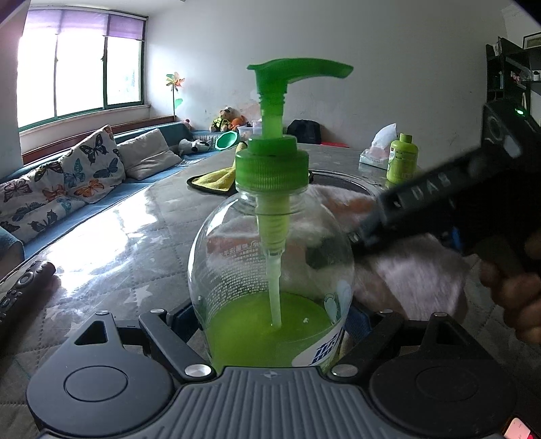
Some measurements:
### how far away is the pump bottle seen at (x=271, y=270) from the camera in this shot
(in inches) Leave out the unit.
3.5

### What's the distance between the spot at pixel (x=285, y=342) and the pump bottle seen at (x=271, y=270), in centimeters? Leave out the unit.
3.0

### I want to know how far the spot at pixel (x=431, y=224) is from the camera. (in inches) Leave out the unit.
4.4

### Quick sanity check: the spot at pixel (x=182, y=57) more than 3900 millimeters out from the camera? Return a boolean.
false

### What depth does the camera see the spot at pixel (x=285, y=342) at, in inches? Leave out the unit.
3.7

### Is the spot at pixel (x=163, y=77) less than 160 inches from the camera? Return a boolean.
true

